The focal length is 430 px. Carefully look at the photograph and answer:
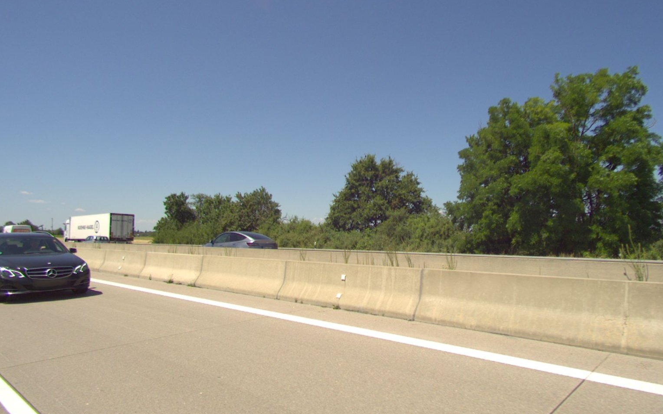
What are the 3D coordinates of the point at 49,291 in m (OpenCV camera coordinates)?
(-7.26, 2.12, 11.35)

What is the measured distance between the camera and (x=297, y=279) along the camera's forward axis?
9.17m

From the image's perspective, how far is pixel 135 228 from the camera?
4916 centimetres

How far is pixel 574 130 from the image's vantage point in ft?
98.3

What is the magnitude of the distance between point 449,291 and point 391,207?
124ft

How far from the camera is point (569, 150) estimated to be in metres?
27.2

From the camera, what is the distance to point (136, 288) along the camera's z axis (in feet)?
38.4

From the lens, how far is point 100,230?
51.0 meters

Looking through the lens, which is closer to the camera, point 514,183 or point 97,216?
point 514,183

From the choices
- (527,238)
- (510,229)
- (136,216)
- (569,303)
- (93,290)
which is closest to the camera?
(569,303)

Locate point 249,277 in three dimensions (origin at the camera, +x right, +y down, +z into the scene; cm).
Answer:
(-194, 164, 1032)

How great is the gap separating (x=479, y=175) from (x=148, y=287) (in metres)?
29.9

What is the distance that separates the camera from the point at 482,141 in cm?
3199

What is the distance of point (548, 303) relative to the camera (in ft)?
18.6

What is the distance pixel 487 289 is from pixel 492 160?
27669 mm

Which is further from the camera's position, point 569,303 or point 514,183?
point 514,183

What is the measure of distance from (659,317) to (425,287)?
3153mm

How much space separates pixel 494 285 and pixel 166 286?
9092 mm

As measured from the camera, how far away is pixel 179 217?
69.8 meters

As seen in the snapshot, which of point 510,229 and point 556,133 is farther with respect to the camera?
point 510,229

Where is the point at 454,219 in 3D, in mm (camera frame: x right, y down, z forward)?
(9124, 894, 31804)

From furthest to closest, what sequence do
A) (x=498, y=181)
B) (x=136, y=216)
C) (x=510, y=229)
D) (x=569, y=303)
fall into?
1. (x=136, y=216)
2. (x=498, y=181)
3. (x=510, y=229)
4. (x=569, y=303)

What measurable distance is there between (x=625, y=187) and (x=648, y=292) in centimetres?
2451
